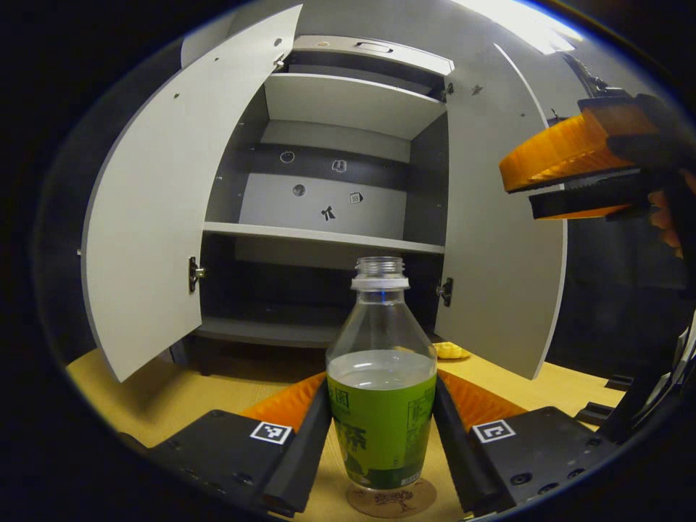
**Is it the cabinet at [323, 333] or pixel [322, 380] that's closer to the camera?**
pixel [322, 380]

**Depth-wise, which is further back, pixel [457, 333] or the bottle at [382, 406]?**
pixel [457, 333]

**Am I right that pixel [466, 220] is closer to the camera than pixel [570, 243], or not?**
yes

